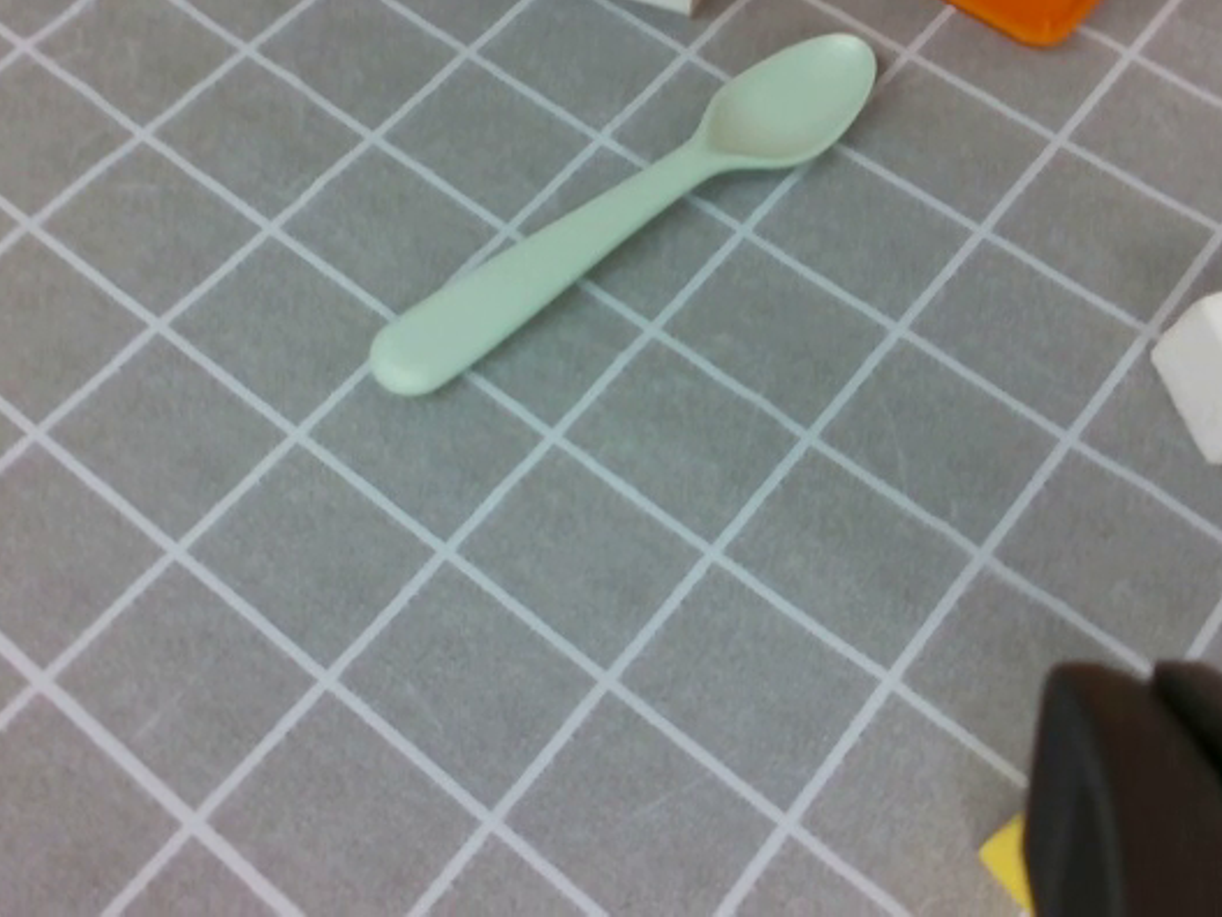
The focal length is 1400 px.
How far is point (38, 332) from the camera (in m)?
0.36
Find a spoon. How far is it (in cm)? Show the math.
Pixel: (788, 105)
Edges: (370, 365), (873, 56)
Size in pixels = √((873 − 370)² + (365 − 56)²) = 590 px
Physical size ≈ 16.5 cm
Depth = focal length × physical size ÷ size in pixels = 1400 × 16.5 ÷ 590 = 39.2 cm
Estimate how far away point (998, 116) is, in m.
0.40
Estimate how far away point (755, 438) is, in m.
0.35
